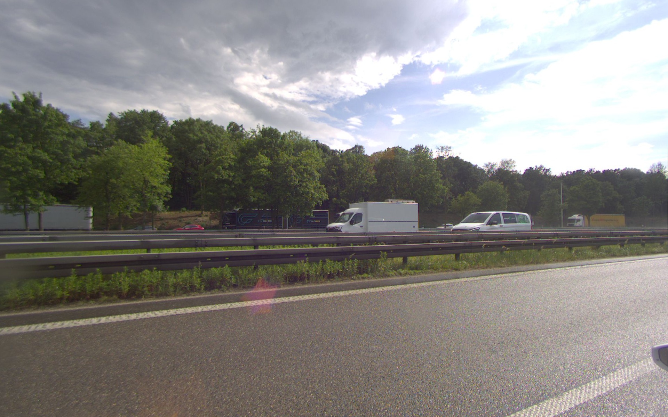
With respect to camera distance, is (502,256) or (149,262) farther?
(502,256)

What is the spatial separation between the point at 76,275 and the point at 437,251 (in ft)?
25.8

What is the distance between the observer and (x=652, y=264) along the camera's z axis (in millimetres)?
10029

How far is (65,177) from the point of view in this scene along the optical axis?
31.7 meters

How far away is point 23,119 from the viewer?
2774 centimetres

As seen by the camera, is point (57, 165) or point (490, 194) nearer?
point (57, 165)

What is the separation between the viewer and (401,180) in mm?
53846

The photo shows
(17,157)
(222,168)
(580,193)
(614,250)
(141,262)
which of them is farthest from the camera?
(580,193)

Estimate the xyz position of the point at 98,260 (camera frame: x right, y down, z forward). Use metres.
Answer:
(-3.90, 0.77, 5.61)

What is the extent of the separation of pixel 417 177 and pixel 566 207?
141 feet

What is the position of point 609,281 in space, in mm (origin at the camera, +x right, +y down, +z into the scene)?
(6059, 1507, 7607)

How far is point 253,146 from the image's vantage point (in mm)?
38256

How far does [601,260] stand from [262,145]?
36254mm

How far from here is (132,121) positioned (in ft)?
213

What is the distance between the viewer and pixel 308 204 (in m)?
37.9

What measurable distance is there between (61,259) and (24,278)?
0.63m

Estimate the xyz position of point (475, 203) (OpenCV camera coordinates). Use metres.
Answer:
(23.67, -1.28, 58.52)

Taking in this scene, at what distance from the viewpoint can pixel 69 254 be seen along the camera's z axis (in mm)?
6163

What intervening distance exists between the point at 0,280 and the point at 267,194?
31.7 meters

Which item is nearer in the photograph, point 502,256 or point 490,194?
point 502,256

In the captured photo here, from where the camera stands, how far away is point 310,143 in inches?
2704

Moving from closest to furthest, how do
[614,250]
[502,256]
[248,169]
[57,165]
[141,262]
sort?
[141,262] < [502,256] < [614,250] < [57,165] < [248,169]

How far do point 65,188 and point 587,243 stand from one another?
8313cm
